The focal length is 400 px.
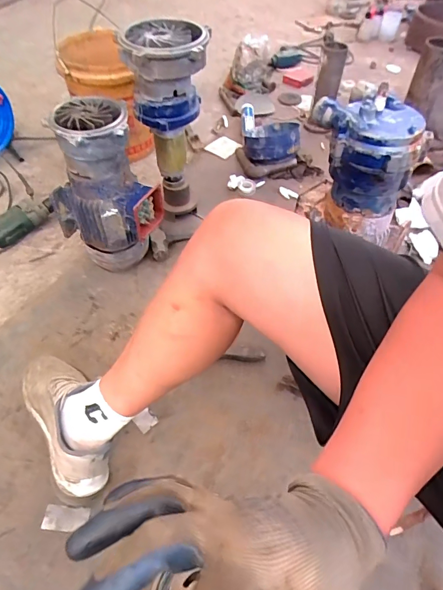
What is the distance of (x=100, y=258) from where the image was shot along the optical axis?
1.068 metres

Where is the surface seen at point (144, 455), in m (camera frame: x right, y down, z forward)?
(-0.152, 0.317, 0.783)

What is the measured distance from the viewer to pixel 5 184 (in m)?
1.391

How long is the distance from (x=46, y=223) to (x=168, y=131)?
507 mm

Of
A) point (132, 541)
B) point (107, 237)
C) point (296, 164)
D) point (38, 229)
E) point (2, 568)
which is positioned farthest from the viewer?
point (296, 164)

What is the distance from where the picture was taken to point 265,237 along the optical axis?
482 mm

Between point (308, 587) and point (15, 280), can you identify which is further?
point (15, 280)

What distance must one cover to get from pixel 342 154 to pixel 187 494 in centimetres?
67.1

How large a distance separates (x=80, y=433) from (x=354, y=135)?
712 mm

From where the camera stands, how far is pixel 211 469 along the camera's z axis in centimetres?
77.0

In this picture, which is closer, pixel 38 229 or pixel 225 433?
pixel 225 433

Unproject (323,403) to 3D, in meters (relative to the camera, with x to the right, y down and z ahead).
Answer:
(0.131, 0.139, 0.508)

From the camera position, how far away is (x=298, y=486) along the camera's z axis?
289 mm

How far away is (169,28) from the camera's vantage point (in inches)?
37.88

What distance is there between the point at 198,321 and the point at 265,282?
0.409 feet

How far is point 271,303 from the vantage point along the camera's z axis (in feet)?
1.633

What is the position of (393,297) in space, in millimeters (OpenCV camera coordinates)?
(196, 3, 451)

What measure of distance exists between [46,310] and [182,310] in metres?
0.598

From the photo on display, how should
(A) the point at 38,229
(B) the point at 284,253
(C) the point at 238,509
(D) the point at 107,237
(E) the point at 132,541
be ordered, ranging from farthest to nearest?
(A) the point at 38,229, (D) the point at 107,237, (B) the point at 284,253, (C) the point at 238,509, (E) the point at 132,541

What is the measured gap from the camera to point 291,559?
218 mm

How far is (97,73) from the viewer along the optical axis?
129.1 cm

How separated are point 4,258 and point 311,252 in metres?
1.026

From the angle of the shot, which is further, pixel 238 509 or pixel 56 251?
pixel 56 251
